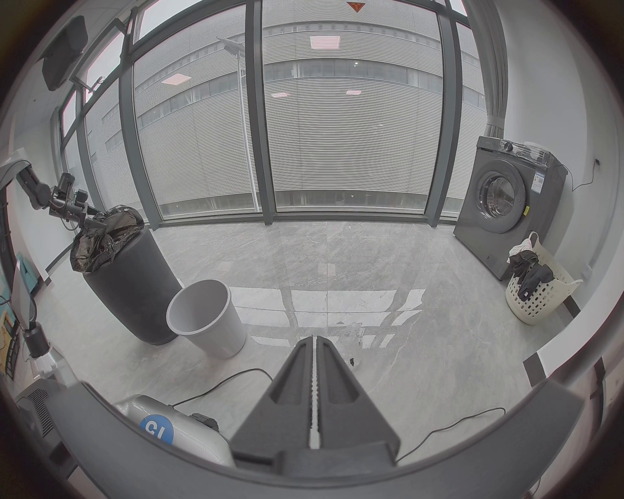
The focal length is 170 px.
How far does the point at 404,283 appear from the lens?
0.80m

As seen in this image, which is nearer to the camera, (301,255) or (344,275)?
(344,275)

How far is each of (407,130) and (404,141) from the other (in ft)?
0.30

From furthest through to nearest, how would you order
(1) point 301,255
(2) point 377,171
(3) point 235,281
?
(2) point 377,171
(1) point 301,255
(3) point 235,281

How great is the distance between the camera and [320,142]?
3.778 ft

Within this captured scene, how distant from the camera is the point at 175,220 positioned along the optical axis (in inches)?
61.64

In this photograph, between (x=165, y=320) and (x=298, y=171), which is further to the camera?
(x=298, y=171)

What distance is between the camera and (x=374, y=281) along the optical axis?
832 millimetres

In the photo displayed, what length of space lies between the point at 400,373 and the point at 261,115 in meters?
1.66

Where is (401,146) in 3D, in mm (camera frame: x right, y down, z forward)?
(713, -824, 1110)

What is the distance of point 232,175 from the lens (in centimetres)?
130.5

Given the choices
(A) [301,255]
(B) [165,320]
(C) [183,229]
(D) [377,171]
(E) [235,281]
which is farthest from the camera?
(C) [183,229]

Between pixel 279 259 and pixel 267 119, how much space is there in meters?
1.07

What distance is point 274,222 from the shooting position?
146.9 centimetres

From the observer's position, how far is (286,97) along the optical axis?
967mm

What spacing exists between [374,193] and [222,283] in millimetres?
1324

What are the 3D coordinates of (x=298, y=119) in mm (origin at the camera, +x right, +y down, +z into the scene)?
(-100, -973, 1060)

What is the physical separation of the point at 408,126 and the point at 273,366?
1.71m

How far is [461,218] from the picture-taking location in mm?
1058

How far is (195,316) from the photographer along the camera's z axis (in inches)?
21.54

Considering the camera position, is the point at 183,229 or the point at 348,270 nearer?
the point at 348,270

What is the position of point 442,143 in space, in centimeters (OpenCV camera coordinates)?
(106.3, -86.1, 99.7)

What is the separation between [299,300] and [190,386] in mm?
579
